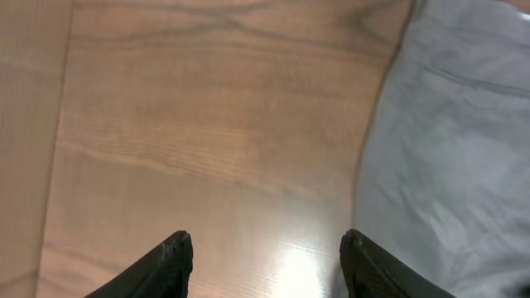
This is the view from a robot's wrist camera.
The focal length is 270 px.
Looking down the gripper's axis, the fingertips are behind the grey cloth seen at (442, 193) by 21.2 cm.
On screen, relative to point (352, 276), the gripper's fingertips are higher.
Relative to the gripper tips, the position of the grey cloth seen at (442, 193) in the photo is higher.
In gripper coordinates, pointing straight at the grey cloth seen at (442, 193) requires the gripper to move down.
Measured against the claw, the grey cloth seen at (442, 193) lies right.
